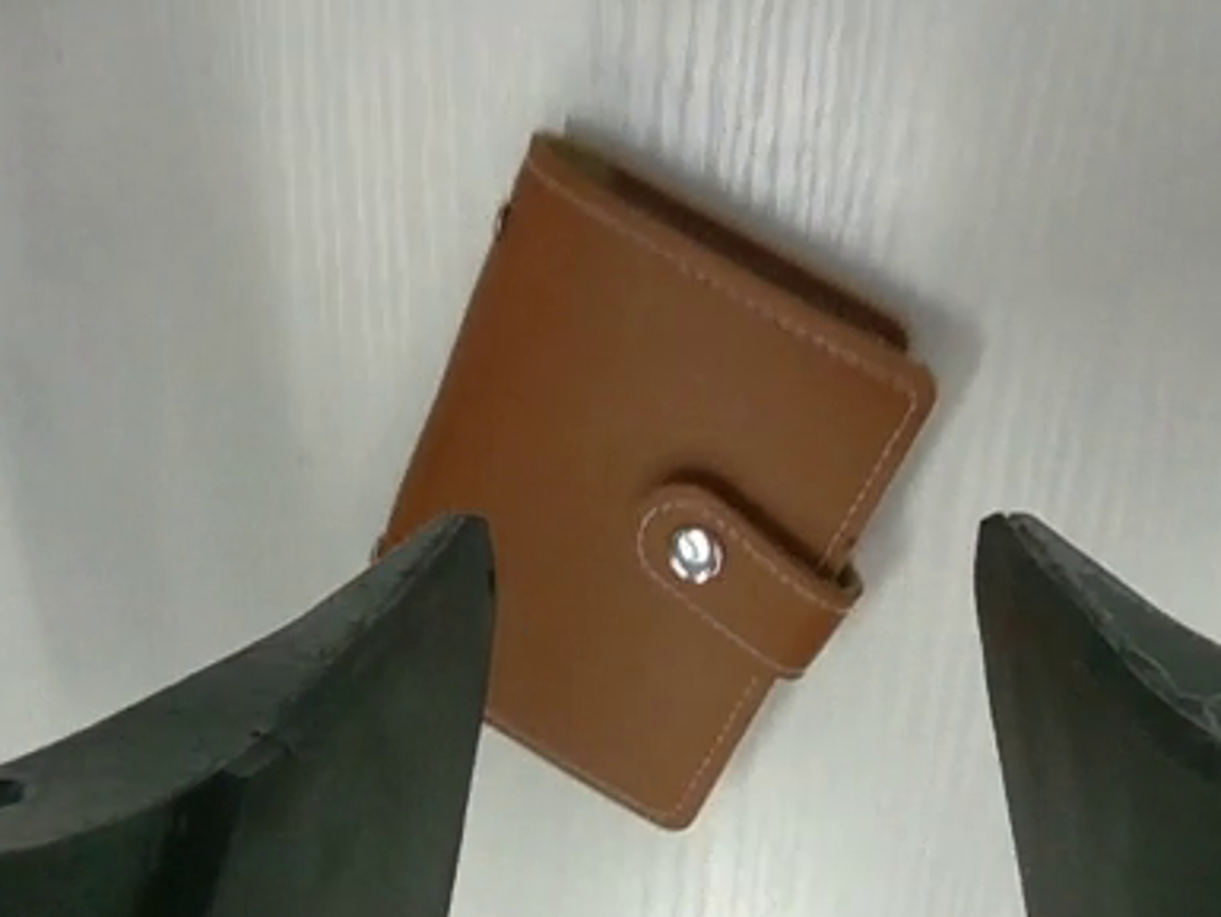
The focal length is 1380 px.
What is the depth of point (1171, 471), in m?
0.22
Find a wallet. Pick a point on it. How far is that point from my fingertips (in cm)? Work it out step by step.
Where the fingertips would meet: pixel (729, 540), depth ≈ 15.0 cm
Wallet: pixel (661, 480), depth ≈ 23.1 cm
Ahead = object depth - fingertip depth = 23.1 - 15.0 = 8.1 cm
Right of the fingertips ≈ -1.2 cm
Down from the fingertips ≈ -0.1 cm
Distance = sqrt(ahead^2 + right^2 + down^2) = sqrt(8.1^2 + (-1.2)^2 + (-0.1)^2) = 8.2 cm
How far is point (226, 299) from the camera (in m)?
0.27
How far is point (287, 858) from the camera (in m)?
0.08
